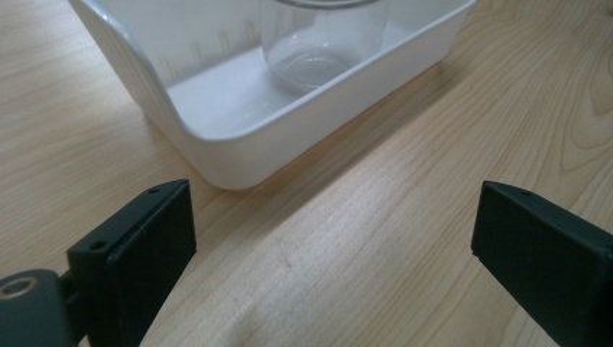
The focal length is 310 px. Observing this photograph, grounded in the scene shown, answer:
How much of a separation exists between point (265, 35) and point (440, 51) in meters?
0.127

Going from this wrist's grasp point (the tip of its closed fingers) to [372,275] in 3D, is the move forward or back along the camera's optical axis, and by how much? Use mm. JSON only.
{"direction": "forward", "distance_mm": 31}

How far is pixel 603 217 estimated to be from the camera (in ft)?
0.537

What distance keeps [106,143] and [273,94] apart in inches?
4.44

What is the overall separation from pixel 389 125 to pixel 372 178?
4.8 centimetres

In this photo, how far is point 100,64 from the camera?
9.84 inches

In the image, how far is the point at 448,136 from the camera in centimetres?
19.9

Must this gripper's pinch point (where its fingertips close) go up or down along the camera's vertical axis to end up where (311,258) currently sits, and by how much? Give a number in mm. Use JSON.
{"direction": "down", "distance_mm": 34}

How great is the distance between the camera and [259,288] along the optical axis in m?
0.140

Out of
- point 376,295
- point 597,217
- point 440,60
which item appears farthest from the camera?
point 440,60

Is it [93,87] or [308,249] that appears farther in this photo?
[93,87]

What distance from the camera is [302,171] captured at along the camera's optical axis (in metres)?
0.182

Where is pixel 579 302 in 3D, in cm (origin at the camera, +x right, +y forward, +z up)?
(5.4, 6.1, -2.6)

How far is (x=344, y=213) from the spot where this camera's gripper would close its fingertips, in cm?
5.5

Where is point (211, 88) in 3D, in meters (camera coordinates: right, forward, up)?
(-0.068, 0.227, 0.061)

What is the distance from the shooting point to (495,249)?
0.273 feet

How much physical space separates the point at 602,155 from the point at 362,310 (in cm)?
18.1

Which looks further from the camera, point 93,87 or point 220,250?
point 93,87

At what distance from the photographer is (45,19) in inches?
11.70

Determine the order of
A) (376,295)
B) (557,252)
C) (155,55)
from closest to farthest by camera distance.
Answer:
(557,252)
(376,295)
(155,55)

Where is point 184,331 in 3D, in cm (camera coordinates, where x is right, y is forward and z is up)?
(-5.0, 12.9, -6.6)

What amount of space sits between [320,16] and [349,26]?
0.059 feet

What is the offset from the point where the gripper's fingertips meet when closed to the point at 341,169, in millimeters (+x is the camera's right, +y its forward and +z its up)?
(11, 70, 8)

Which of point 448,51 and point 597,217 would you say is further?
point 448,51

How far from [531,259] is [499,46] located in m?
0.261

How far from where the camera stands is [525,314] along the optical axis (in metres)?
0.134

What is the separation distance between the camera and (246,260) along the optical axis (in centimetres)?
14.8
